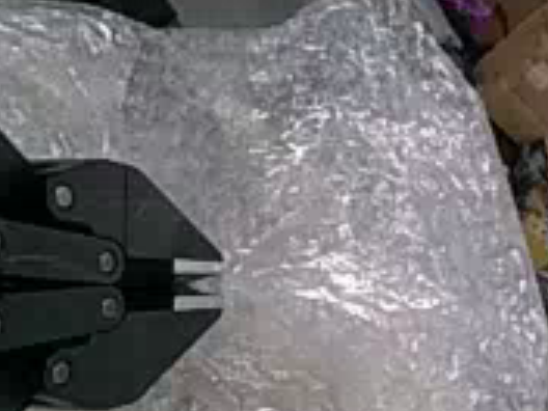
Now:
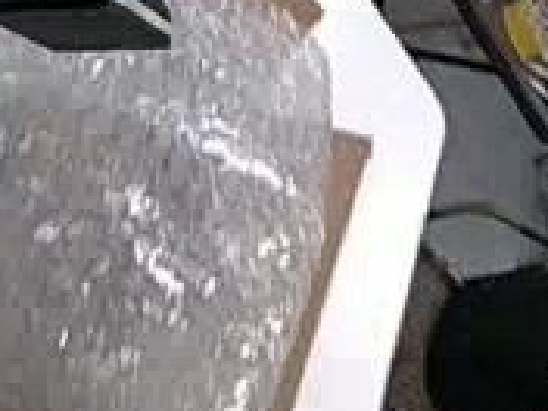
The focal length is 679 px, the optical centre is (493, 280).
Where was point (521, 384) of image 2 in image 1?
out of view
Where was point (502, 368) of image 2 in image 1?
out of view
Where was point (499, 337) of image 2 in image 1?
out of view
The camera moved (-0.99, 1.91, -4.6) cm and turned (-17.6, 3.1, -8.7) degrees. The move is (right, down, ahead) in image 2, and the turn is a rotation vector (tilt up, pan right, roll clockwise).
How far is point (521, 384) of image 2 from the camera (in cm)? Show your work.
Match in image 1: out of view, so can't triangulate
Depth by eye ≈ 136.5 cm
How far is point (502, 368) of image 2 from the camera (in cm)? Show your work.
Match in image 1: out of view, so can't triangulate
Depth by eye ≈ 138.0 cm
